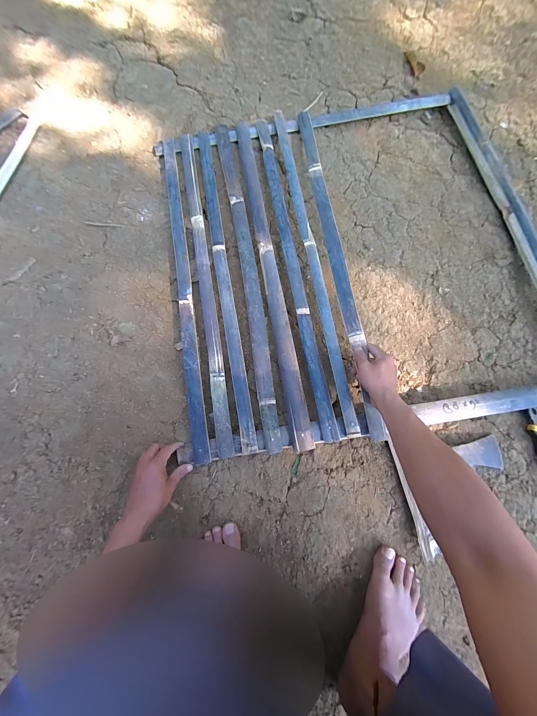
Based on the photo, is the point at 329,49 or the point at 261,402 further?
the point at 329,49

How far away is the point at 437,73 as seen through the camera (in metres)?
0.843

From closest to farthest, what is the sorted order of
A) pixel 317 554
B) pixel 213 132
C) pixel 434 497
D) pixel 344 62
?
1. pixel 434 497
2. pixel 317 554
3. pixel 213 132
4. pixel 344 62

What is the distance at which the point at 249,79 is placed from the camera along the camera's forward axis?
2.716 feet

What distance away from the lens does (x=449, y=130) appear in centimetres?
77.7

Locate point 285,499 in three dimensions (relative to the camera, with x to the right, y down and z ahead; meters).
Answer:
(0.034, 0.288, 0.530)

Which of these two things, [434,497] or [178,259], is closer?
[434,497]

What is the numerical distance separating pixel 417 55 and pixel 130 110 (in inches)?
37.28

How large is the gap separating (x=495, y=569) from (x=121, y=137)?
3.970ft

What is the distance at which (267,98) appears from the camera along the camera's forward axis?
80.7 centimetres

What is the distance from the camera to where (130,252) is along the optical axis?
687 mm

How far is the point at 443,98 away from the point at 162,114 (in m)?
0.839

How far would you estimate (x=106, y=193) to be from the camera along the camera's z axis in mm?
738

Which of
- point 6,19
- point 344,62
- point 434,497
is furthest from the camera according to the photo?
point 6,19

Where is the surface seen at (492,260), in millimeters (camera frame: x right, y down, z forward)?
(562, -244, 655)

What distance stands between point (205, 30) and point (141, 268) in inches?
35.90

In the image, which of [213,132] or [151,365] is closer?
[151,365]

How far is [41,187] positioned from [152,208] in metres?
0.348

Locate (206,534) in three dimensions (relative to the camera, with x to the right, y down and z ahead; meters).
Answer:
(-0.124, 0.351, 0.518)

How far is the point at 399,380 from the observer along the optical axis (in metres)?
0.590

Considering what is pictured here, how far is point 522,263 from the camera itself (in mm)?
651

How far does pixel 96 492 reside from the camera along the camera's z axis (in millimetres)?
540

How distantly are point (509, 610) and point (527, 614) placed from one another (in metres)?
0.012
